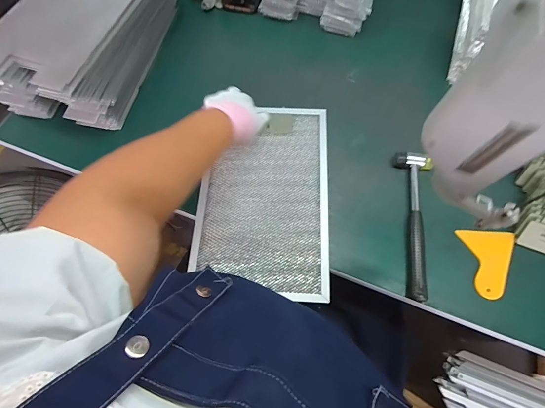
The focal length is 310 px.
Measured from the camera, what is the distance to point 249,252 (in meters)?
0.468

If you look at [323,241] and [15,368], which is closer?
[15,368]

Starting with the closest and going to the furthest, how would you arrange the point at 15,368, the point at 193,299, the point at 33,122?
the point at 15,368, the point at 193,299, the point at 33,122

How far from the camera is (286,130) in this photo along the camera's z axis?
0.553m

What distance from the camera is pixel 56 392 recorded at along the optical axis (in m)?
0.158

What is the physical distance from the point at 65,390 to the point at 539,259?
568 mm

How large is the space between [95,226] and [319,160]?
13.96 inches

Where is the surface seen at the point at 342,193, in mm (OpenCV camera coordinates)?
(114, -17, 500)

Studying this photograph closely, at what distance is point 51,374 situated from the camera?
0.162 metres

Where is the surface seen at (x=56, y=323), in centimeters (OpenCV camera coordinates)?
(-13.0, 7.1, 18.5)

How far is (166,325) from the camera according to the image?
217 millimetres

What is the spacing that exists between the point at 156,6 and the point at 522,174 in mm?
705

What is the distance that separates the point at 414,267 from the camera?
0.442m

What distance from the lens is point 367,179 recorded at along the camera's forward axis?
0.514m

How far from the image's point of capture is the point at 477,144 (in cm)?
20.0

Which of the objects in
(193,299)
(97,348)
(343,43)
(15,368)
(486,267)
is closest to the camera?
(15,368)

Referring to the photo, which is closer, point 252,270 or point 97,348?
point 97,348

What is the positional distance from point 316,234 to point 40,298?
1.169 feet

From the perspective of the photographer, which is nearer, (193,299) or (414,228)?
(193,299)

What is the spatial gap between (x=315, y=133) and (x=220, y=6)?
39.3 cm

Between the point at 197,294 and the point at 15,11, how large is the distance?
635 millimetres

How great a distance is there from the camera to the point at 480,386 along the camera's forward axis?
499mm

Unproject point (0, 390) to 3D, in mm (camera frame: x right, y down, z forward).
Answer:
(-129, 89, 146)
